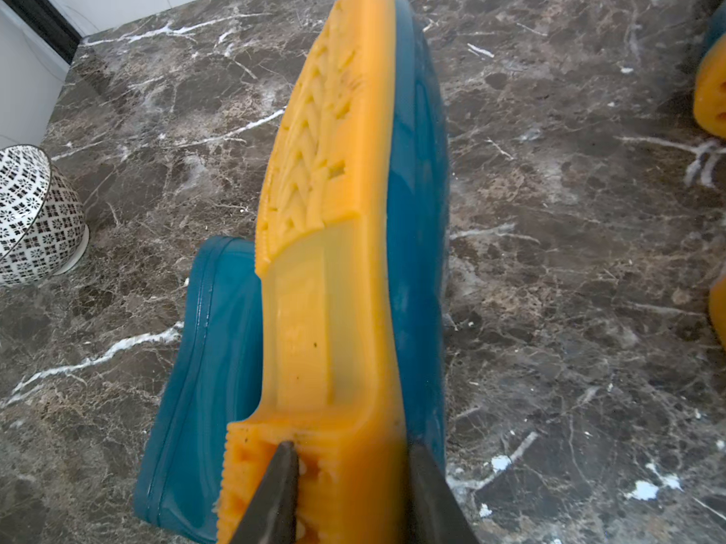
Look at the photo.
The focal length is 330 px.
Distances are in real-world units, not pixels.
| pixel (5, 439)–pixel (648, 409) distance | 424 millimetres |
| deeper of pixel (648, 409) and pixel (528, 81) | pixel (528, 81) |
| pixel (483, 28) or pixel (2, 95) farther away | pixel (2, 95) |
